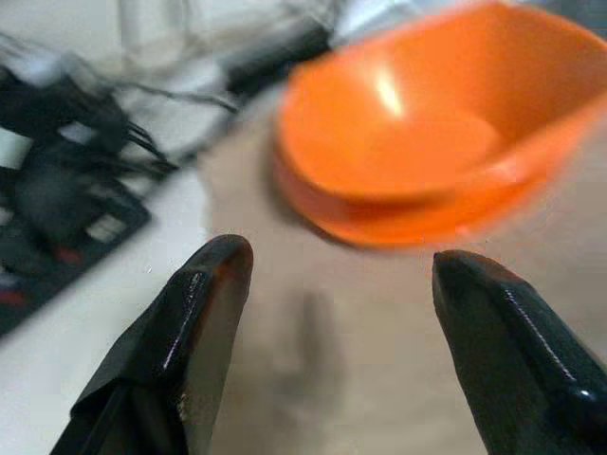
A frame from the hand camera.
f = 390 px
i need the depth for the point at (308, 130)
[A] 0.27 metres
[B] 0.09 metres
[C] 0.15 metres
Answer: A
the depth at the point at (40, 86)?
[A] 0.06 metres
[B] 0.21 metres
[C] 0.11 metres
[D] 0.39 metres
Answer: D
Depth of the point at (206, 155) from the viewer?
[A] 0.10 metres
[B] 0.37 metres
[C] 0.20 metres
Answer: B
